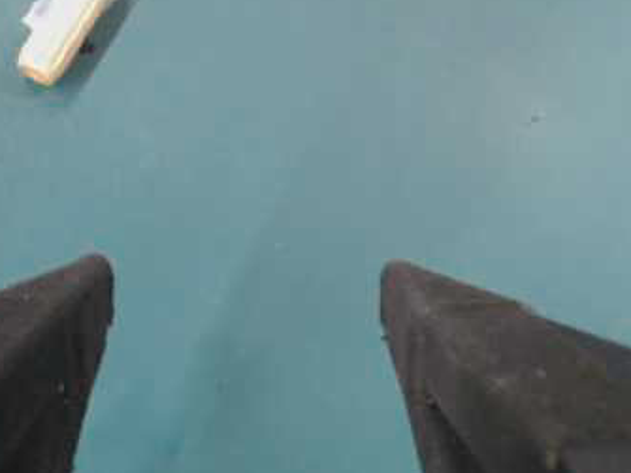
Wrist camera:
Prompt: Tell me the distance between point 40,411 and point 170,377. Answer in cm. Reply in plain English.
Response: I get 8.4 centimeters.

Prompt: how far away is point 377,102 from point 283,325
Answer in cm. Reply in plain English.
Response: Approximately 4.6 centimeters.

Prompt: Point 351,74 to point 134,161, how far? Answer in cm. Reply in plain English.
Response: Estimated: 4.4 centimeters.

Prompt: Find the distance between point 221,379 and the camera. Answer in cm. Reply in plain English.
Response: I'd estimate 21.4 centimeters.

